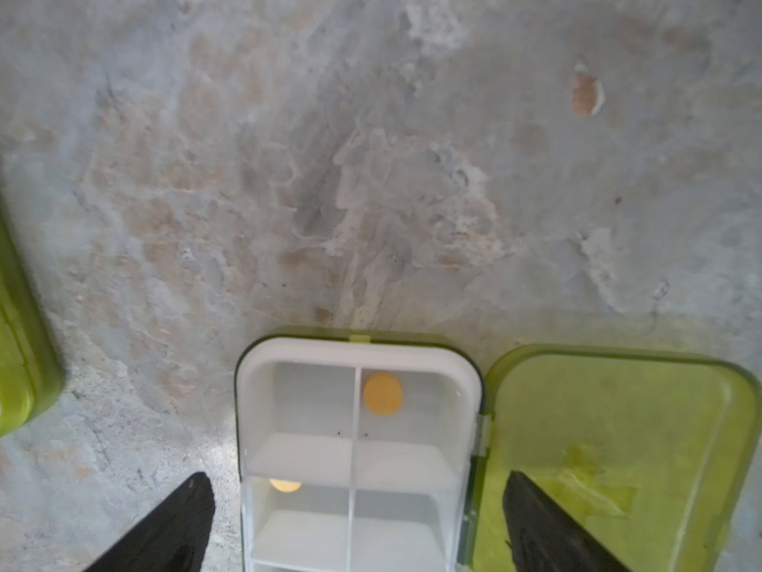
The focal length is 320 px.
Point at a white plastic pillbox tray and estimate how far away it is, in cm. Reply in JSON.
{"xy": [371, 515], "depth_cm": 11.4}
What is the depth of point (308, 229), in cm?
9.5
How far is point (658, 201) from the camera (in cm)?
8.7
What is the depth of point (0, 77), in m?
0.092
